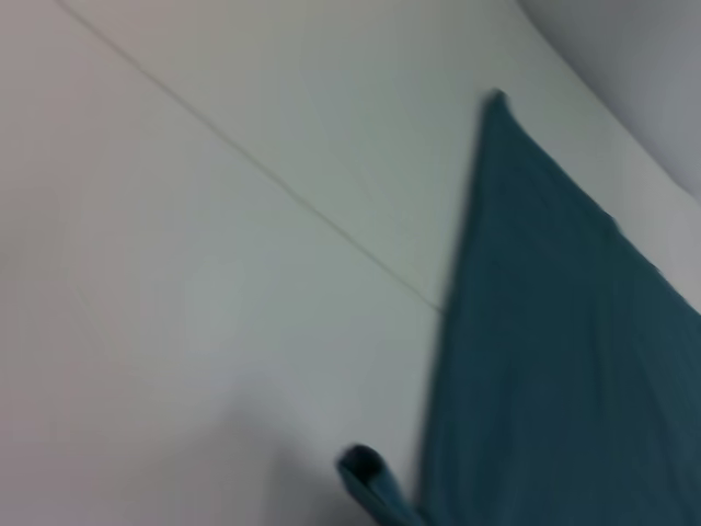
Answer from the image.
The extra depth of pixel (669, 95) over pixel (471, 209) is 15.1 inches.
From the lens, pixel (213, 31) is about 14.8 inches away.
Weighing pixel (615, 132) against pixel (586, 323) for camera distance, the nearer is pixel (586, 323).
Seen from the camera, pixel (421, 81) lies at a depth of 21.0 inches.
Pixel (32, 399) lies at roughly 8.4 inches from the camera.
